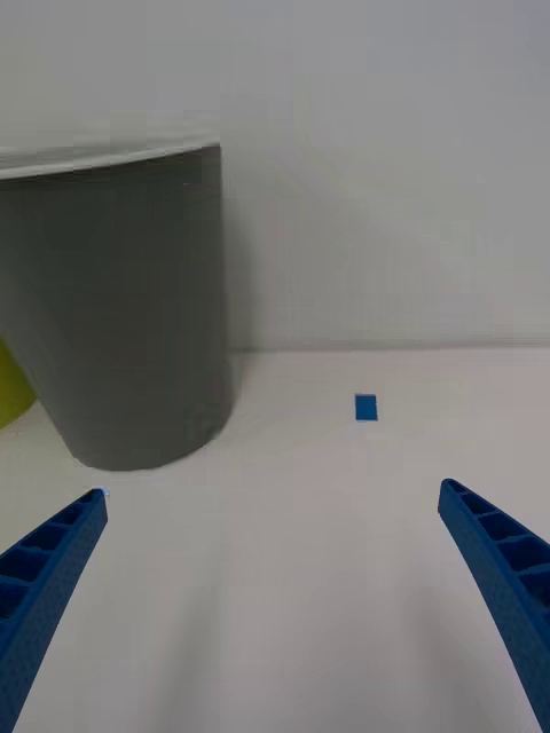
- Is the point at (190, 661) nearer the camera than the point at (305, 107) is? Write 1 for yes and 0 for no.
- 1
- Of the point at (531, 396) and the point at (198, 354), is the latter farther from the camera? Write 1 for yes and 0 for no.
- 0
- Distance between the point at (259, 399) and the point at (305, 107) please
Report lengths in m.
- ~0.255 m
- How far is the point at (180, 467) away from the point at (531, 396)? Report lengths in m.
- ~0.309 m
